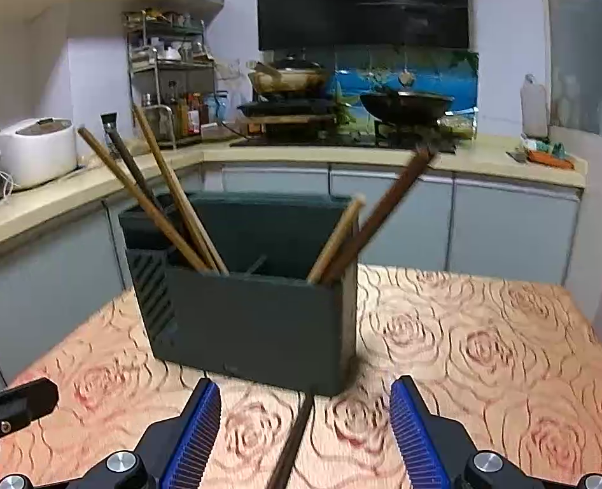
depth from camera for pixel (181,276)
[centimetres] 33.3 centimetres.
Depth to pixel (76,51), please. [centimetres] 111.4 centimetres.
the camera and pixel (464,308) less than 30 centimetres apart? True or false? False.
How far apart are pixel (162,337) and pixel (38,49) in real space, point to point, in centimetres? 140.3 centimetres.
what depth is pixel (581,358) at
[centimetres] 34.4 centimetres.
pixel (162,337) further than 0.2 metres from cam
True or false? True.
